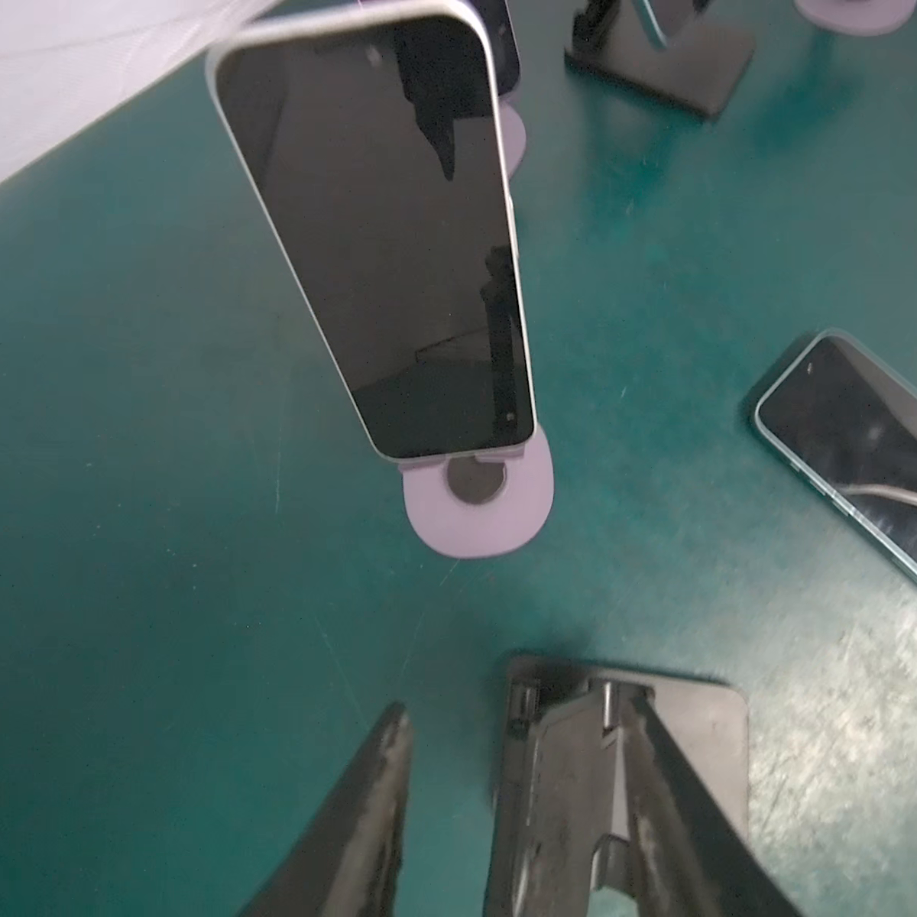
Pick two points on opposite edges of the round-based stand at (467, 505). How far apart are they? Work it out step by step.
Physical span: about 8.0 cm
Endpoints: (411, 522), (552, 480)
Span in the image = sqrt((552 - 411)^2 + (522 - 480)^2) = 147 px
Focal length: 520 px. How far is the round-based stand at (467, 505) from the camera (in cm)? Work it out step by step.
Depth = focal length * physical span / span in the image = 520 * 8.0 / 147 = 28.3 cm
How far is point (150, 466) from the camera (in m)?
0.303
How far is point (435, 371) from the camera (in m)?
0.194
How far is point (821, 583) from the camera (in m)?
0.259
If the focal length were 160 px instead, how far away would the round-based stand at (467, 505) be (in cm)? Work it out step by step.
Depth = focal length * physical span / span in the image = 160 * 8.0 / 147 = 8.7 cm
